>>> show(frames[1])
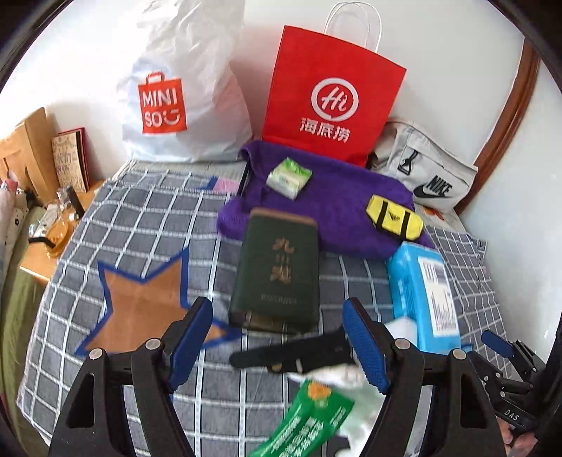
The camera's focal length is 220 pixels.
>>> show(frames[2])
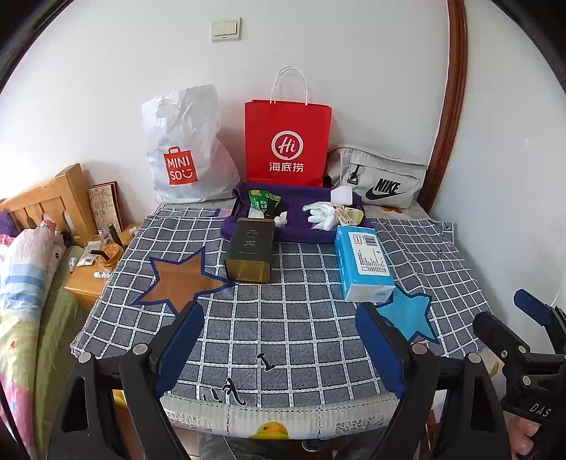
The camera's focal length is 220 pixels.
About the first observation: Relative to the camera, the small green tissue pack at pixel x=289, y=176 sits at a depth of 33.8 centimetres.
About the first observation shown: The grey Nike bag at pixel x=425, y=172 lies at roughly 38.9 centimetres from the camera.
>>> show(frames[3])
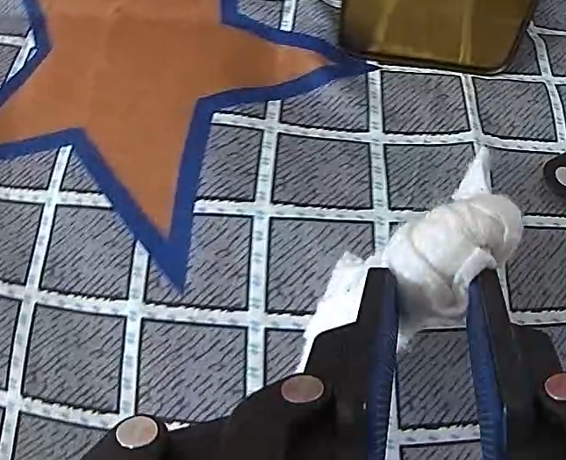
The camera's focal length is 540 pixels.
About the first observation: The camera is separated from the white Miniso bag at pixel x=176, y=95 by 22.3 centimetres.
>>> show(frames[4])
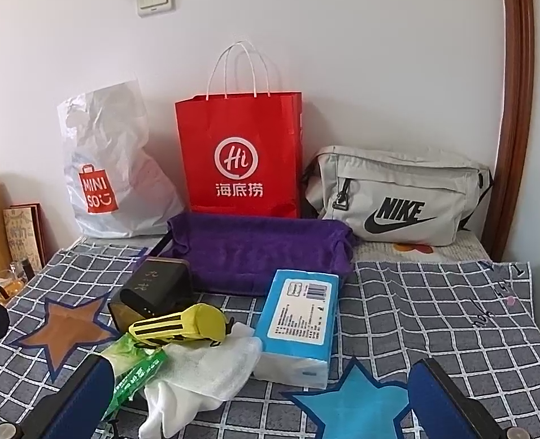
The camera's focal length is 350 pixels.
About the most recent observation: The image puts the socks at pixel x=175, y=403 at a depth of 30.8 centimetres.
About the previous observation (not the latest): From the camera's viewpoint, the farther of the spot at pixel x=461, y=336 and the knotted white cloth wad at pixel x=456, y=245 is the spot at pixel x=461, y=336.
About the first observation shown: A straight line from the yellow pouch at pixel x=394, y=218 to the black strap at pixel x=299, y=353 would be 28.2 centimetres long.
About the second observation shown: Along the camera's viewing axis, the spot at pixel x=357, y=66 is 47.2 centimetres out.
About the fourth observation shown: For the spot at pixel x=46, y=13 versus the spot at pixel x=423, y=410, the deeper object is the spot at pixel x=46, y=13.
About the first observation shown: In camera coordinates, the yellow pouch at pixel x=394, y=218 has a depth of 34.4 centimetres.
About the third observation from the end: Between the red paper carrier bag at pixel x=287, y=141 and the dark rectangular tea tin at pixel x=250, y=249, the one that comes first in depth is the dark rectangular tea tin.
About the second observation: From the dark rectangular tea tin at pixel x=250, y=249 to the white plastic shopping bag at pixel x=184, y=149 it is 30.4 centimetres.
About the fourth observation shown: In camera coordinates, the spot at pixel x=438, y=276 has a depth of 55.9 centimetres.
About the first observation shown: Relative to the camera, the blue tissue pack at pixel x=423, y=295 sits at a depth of 21.8 centimetres.
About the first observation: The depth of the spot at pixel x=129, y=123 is 26.3 centimetres.
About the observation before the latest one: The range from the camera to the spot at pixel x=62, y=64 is 22.9 centimetres.
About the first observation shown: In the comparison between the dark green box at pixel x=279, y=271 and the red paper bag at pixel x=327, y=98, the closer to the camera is the dark green box.
